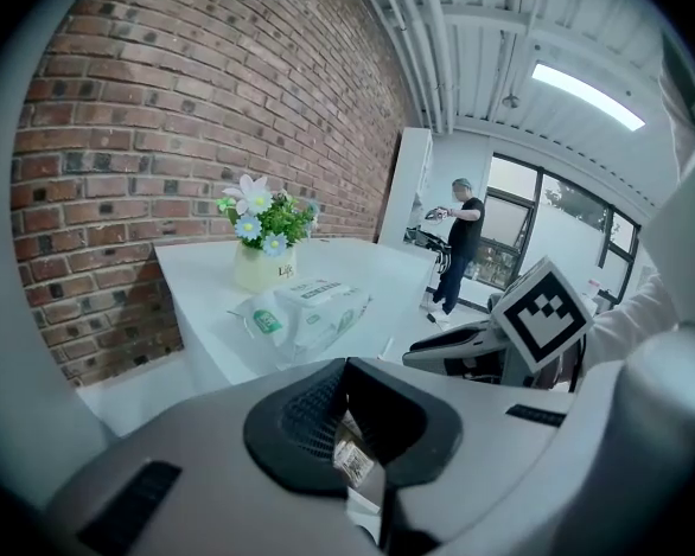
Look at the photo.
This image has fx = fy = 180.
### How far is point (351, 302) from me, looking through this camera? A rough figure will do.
about 23 cm

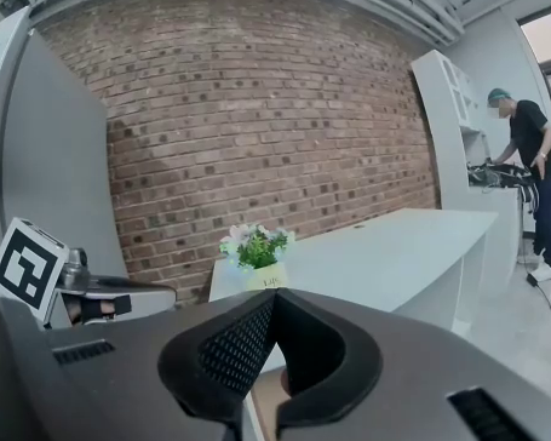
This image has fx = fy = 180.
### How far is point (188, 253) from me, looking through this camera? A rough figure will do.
about 77 cm

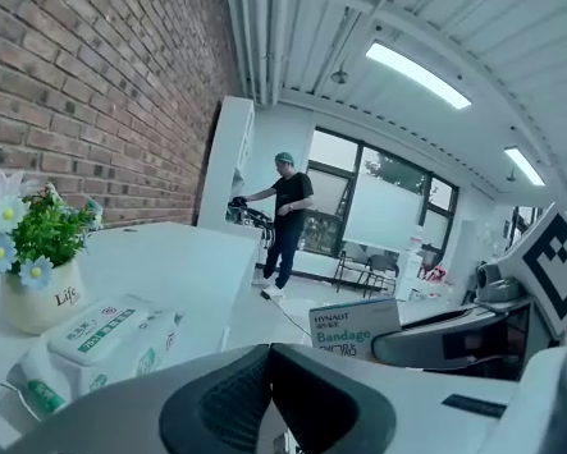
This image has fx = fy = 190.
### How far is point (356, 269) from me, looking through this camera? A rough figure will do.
about 302 cm

